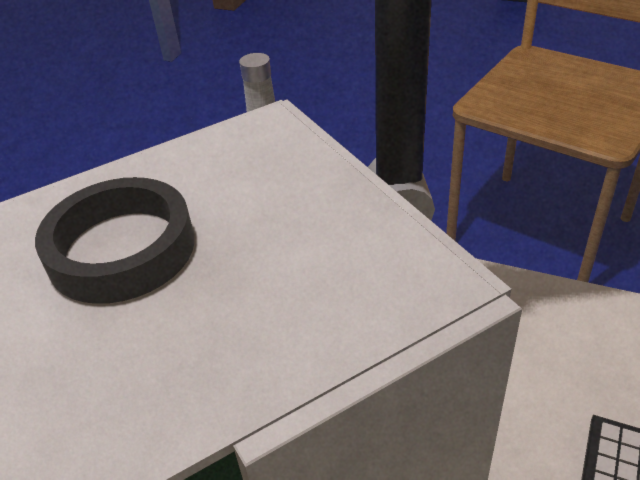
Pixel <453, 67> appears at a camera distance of 2.738 m.
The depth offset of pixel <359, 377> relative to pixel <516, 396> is -0.347 m.
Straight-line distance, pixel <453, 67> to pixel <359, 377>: 2.557 m.
